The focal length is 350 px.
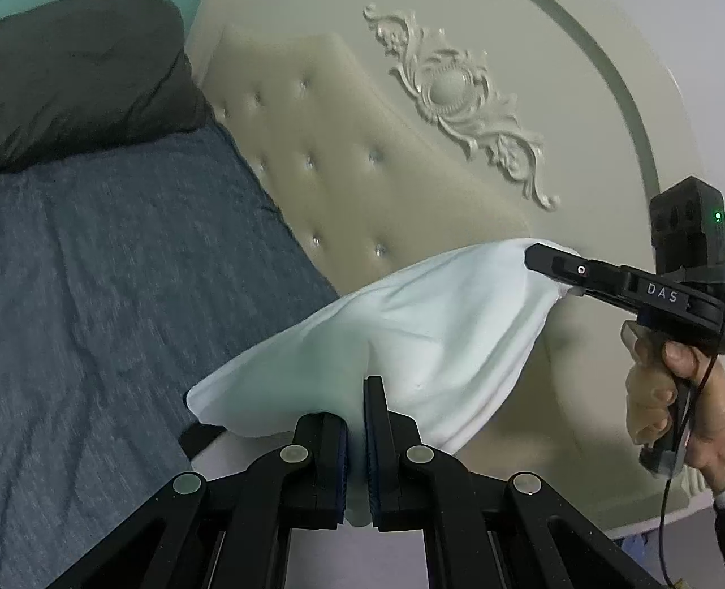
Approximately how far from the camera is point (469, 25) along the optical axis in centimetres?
32.2

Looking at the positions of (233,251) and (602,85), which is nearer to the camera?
(602,85)

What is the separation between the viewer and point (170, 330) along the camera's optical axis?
1.490ft

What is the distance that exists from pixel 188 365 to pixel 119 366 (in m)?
0.105

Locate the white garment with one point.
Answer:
(409,325)

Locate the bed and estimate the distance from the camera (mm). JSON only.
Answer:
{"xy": [69, 331], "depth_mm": 362}

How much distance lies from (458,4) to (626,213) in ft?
1.078

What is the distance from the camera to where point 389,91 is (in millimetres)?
428

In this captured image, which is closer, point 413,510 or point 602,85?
point 413,510

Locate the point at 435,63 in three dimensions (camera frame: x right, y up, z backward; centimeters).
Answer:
(9.7, 30.1, -37.2)

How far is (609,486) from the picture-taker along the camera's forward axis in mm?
390

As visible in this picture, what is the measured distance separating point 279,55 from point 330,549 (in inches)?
29.93

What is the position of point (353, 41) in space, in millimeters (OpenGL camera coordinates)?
(-11, 387, -428)

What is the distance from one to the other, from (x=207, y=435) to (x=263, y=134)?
0.540 meters

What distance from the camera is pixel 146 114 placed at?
0.494 meters

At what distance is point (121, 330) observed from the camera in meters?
0.412

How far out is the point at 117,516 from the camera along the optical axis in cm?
28.2

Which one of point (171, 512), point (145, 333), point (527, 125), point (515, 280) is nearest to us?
point (171, 512)

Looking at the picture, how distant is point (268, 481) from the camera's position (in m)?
0.067
